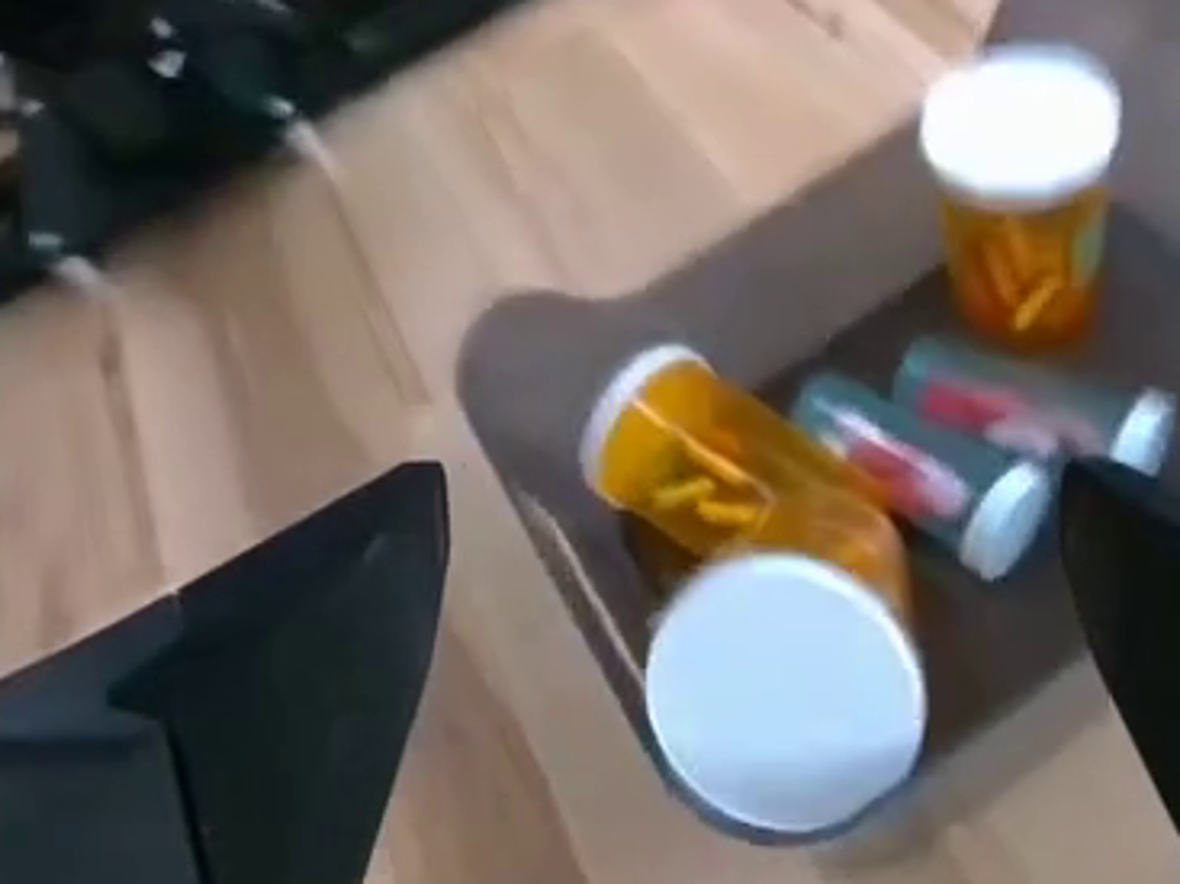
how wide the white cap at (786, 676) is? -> Roughly 4.5 cm
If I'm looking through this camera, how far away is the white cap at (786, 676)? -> Roughly 16.4 cm
